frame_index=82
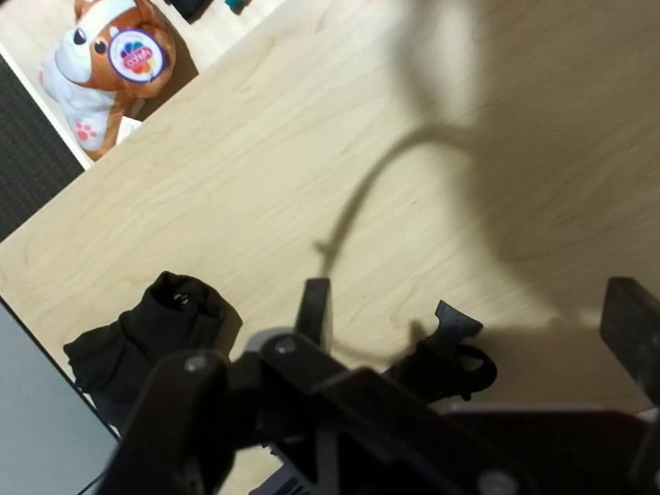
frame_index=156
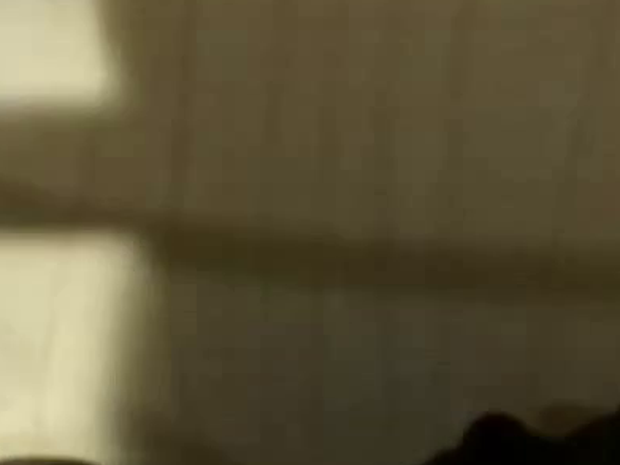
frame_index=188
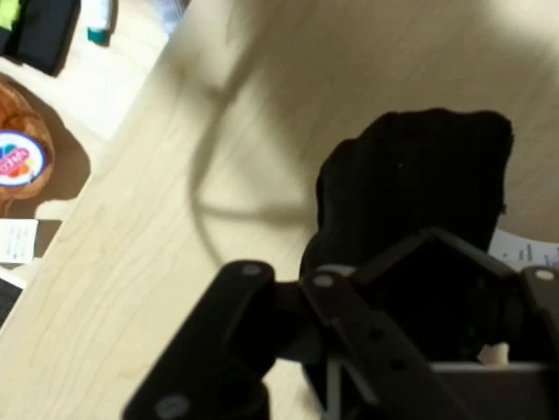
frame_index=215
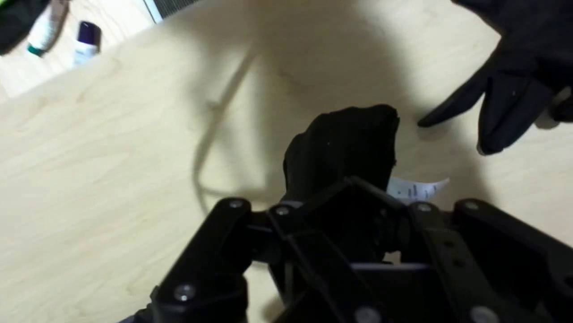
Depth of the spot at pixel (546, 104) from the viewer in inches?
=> 11.1 inches
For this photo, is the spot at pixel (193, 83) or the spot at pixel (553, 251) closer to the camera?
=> the spot at pixel (553, 251)
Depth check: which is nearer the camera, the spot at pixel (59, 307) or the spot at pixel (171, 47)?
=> the spot at pixel (171, 47)
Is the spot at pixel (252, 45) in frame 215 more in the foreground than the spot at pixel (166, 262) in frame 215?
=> yes
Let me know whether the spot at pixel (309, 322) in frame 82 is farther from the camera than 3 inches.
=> yes
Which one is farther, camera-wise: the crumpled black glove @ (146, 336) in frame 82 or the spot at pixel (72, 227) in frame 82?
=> the spot at pixel (72, 227) in frame 82
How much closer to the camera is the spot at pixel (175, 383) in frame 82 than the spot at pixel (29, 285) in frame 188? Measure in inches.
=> 9.8 inches
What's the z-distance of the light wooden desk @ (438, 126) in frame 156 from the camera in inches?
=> 5.0 inches
